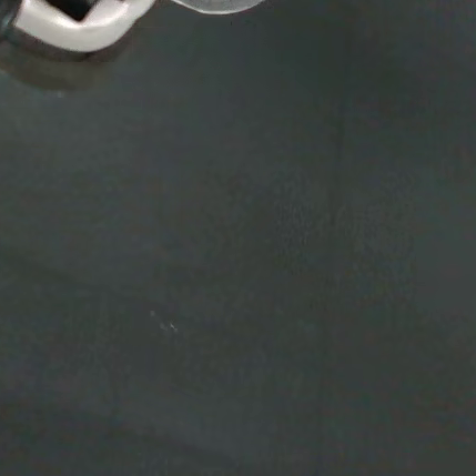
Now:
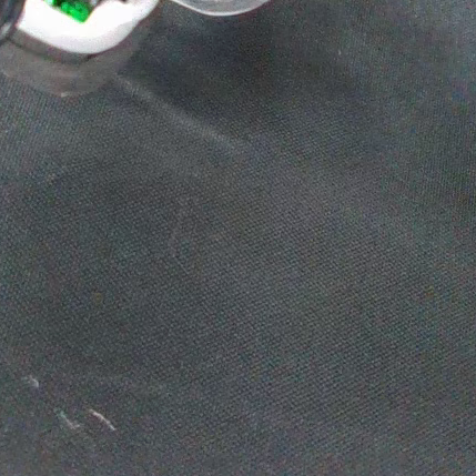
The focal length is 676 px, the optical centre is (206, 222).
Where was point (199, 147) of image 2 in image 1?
[206, 237]
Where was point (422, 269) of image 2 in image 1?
[283, 289]
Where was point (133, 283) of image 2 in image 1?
[186, 282]
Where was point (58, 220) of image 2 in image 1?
[160, 257]
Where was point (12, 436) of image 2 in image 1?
[150, 326]
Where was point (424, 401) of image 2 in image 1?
[283, 333]
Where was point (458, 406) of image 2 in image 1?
[294, 336]
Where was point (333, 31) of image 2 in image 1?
[253, 199]
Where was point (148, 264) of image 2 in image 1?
[190, 276]
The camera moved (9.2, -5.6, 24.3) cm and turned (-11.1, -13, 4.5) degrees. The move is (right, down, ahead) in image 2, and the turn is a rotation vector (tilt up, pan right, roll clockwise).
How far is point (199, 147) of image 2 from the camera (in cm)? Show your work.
Match in image 1: (206, 237)
Lens distortion: small
Corrected for the turn = (206, 237) rotated by (11.1, 13, -4.5) degrees = (360, 97)
Parallax in x = 360 - 199 = 161 px
Pixels from centre = 360 - 206 = 154 px
Depth = (focal length * move right - pixels from centre * move ahead) / parallax = (676 * 9.2 - 154 * 24.3) / 161 = (6219.2 - 3742.2) / 161 = 2477 / 161 = 15.4 cm
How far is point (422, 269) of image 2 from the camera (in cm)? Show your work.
Match in image 1: (283, 289)
Lens distortion: small
Corrected for the turn = (283, 289) rotated by (11.1, 13, -4.5) degrees = (446, 144)
Parallax in y = 144 - 269 = -125 px
Pixels from centre = 144 - 222 = -78 px
Depth = (focal length * move down - pixels from centre * move ahead) / parallax = (676 * (-5.6) - (-78) * 24.3) / (-125) = (-3785.6 - (-1895.4)) / (-125) = -1890.2 / (-125) = 15.1 cm
